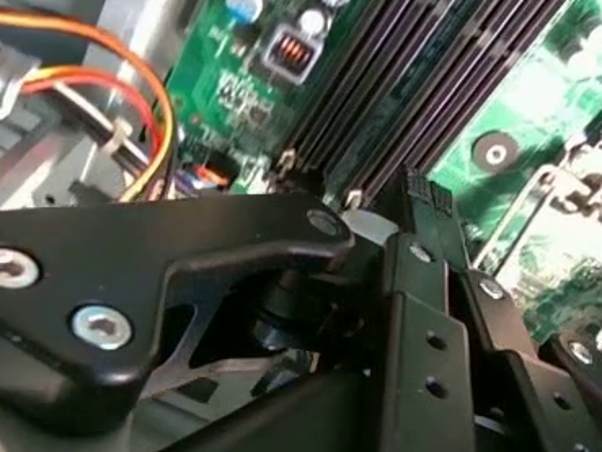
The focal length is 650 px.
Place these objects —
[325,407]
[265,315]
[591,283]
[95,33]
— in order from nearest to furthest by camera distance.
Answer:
[325,407] → [265,315] → [95,33] → [591,283]

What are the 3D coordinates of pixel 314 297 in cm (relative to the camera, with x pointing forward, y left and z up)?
(11.3, -0.2, -1.3)

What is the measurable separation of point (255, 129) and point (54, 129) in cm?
4.8

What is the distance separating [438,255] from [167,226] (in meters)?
0.055

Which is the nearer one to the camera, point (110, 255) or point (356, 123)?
point (110, 255)

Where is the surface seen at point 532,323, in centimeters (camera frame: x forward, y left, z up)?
(19.4, -7.2, -3.1)

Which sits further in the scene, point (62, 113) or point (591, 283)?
point (591, 283)

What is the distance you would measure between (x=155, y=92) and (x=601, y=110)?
10.7 cm

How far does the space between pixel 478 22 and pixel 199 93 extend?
0.233 feet

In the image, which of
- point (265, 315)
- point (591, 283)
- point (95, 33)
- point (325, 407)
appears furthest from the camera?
point (591, 283)

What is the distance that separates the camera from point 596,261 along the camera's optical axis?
7.09 inches

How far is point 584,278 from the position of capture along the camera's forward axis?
183mm

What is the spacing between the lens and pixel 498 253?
18.2cm

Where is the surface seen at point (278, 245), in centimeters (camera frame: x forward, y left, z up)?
(10.4, 0.3, -0.3)

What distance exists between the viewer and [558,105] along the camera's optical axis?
15.7 centimetres

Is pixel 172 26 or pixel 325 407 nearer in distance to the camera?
pixel 325 407

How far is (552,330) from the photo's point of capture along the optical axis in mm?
195

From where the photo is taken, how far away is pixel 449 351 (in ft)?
0.299

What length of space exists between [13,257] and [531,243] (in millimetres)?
141

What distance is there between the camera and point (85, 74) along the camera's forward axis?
154mm

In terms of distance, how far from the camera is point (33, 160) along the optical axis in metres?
0.147

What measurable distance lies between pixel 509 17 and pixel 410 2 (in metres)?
0.022

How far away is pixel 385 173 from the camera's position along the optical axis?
16.7cm
